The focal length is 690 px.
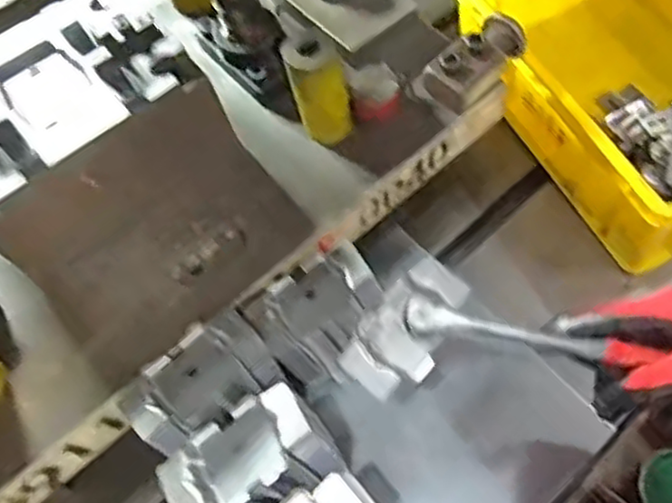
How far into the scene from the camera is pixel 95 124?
19.42 inches

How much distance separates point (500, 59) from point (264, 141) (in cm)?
20.6

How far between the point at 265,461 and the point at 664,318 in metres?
0.26

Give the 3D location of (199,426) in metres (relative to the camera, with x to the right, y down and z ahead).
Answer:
(-0.084, 0.110, 0.481)

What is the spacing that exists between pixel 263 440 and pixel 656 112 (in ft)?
1.60

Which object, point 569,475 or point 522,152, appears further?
point 522,152

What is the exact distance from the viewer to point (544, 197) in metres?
0.65

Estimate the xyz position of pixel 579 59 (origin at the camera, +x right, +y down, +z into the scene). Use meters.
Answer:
(0.280, -0.221, 0.740)

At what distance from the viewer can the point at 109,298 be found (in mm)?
543

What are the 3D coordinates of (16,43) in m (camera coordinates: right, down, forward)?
(-0.231, -0.155, 0.526)

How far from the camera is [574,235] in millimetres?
637

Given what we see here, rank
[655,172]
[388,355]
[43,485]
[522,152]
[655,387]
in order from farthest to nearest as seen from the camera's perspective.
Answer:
[522,152] > [655,172] > [43,485] > [388,355] > [655,387]

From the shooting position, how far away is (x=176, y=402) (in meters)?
0.49

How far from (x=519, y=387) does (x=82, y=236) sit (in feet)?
1.21

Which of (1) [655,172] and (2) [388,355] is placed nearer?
(2) [388,355]

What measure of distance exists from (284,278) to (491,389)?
7.92 inches

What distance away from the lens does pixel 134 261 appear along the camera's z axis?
55.1cm

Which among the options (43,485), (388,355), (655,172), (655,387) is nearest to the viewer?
(655,387)

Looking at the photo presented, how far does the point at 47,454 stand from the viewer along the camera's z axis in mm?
501

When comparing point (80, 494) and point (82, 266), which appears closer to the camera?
point (82, 266)

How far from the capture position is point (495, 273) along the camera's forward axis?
63.1 cm

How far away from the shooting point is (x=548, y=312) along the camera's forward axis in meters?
0.61

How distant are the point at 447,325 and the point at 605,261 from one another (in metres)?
0.26
